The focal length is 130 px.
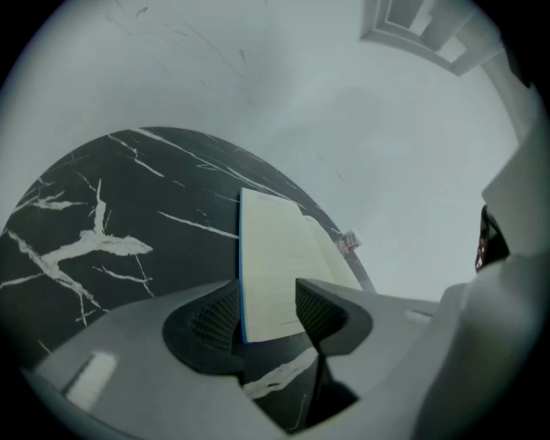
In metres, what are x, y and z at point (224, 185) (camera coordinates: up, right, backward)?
(0.055, -0.082, -0.206)

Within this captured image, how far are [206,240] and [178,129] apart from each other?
31.4cm

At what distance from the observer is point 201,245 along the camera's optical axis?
0.11m

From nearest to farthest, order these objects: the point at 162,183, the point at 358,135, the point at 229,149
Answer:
the point at 162,183
the point at 229,149
the point at 358,135

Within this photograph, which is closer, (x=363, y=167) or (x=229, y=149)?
(x=229, y=149)

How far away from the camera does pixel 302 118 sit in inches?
20.46

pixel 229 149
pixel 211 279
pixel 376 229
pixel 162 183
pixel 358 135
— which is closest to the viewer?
pixel 211 279

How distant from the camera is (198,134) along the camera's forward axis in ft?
0.93

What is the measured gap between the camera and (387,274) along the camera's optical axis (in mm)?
588

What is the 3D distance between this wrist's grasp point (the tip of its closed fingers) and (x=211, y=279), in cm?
6.2

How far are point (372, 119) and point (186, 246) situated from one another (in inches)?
30.60

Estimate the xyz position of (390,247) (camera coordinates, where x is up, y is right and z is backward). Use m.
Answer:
(-0.158, 0.630, -0.549)

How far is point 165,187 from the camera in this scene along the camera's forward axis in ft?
0.40

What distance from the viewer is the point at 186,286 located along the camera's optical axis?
81 mm

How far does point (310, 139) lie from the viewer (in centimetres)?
54.4

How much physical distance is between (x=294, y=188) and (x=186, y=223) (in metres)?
0.47

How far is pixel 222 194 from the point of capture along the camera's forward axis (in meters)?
0.18

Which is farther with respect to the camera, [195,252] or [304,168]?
[304,168]

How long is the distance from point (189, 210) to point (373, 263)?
0.85m

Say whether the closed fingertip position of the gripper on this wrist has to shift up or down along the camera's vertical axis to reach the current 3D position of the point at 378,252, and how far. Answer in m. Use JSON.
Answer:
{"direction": "down", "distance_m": 0.134}

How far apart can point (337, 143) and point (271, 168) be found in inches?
13.04

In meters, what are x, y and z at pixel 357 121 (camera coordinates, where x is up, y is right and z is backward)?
(0.439, 0.379, -0.447)

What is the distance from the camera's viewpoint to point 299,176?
61.4 cm

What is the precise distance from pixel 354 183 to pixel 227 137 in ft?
1.88

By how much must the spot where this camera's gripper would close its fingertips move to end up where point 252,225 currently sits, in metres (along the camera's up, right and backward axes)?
(0.043, -0.037, -0.063)

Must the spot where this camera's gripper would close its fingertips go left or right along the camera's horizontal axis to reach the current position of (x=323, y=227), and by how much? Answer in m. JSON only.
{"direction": "right", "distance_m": 0.169}

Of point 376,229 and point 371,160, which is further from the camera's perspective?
point 376,229
